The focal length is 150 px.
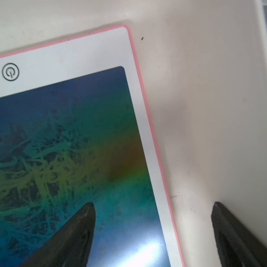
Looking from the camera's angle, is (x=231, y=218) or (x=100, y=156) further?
(x=100, y=156)

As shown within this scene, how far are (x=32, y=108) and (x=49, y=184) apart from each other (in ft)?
0.184

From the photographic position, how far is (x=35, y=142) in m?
0.127

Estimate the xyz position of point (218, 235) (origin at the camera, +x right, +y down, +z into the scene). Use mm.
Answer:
(50, 56, 83)

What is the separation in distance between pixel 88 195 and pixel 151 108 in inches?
3.24

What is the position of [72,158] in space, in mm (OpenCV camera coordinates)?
(-47, 18, 126)

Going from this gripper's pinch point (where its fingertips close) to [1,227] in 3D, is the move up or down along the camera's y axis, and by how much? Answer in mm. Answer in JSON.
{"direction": "down", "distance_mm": 21}

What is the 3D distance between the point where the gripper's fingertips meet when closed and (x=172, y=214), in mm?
36

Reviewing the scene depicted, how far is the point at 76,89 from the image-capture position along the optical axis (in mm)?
124

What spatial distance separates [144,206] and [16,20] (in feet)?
0.550

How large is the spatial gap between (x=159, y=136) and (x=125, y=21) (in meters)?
0.091

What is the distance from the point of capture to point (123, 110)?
124 mm

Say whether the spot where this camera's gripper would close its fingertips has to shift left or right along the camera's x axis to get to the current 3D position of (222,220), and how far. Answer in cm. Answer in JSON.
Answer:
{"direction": "right", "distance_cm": 3.4}

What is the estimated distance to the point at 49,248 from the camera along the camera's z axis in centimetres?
6.8

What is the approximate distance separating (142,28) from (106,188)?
0.408 ft

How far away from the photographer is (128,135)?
12.5 centimetres

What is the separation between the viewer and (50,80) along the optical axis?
12.4 cm

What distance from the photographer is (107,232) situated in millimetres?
127

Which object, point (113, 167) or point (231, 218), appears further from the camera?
point (113, 167)

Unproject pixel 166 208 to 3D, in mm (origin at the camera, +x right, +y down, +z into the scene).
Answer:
(28, 58, 122)

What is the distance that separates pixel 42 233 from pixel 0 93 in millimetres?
106

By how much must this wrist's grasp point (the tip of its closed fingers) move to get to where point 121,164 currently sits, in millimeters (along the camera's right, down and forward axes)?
(-23, -25, 30)

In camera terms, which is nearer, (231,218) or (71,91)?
(231,218)

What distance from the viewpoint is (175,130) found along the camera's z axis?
12.4 centimetres

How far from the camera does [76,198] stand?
0.128m
